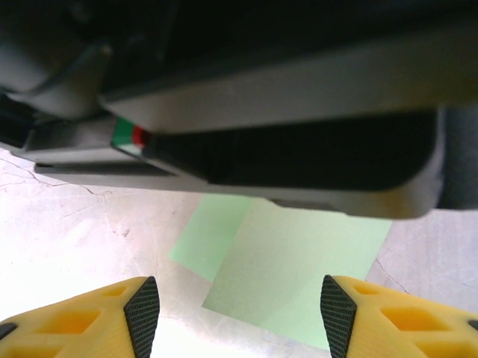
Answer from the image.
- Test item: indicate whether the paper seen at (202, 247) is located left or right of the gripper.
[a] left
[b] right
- [a]
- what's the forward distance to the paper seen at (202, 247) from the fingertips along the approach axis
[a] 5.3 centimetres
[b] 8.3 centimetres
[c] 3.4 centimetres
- [a]
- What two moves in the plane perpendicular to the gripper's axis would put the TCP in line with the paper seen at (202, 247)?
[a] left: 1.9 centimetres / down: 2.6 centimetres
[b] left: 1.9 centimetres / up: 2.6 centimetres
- [a]
